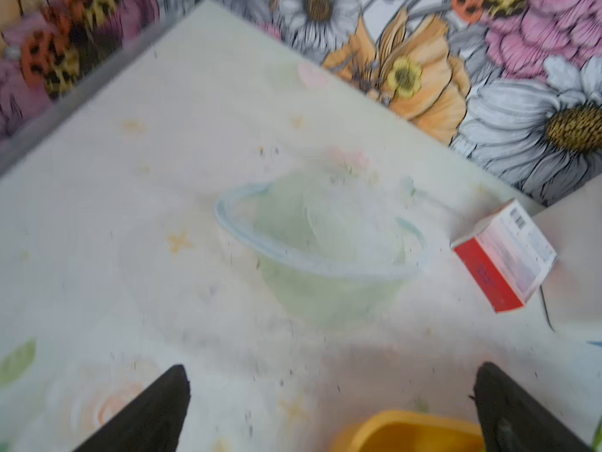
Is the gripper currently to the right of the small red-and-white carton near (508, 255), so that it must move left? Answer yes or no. no
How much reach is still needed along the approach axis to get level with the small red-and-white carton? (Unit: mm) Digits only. 269
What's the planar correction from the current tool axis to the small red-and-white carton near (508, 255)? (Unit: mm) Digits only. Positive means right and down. [234, 134]
